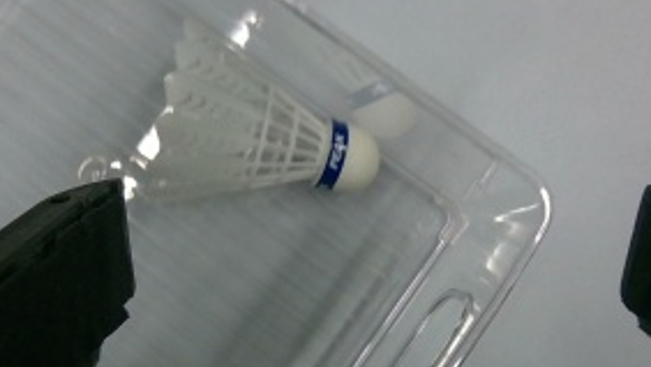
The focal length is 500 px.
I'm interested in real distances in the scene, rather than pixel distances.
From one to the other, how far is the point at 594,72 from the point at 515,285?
9.8 cm

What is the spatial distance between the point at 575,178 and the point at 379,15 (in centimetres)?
10.8

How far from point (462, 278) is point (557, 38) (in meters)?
0.111

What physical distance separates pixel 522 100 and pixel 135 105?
161mm

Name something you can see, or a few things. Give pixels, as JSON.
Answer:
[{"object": "clear tray", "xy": [485, 252]}]

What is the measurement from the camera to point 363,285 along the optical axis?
200 millimetres

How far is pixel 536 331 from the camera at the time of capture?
0.201 m

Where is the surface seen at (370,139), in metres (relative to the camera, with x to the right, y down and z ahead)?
(0.017, -0.017, 0.191)

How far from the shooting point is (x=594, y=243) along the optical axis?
0.674 ft

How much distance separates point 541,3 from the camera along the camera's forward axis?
21.6 cm

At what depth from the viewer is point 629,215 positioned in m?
0.207

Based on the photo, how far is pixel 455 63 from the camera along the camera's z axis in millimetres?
212

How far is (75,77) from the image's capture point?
205 millimetres

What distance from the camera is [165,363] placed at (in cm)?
19.4

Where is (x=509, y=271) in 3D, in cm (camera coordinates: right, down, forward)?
(7.5, 3.6, 20.3)
